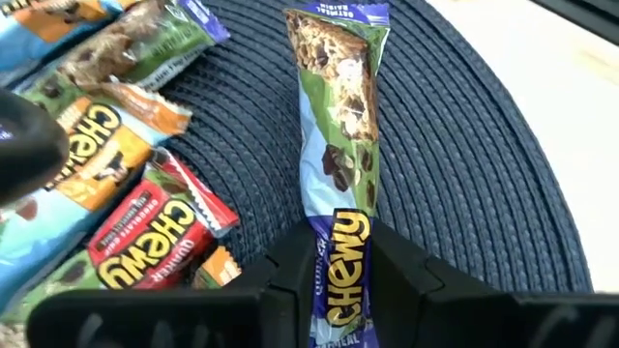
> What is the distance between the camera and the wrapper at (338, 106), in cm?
10.2
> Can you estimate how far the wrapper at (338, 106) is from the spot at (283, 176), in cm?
3.8
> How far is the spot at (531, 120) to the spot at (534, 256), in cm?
5.8
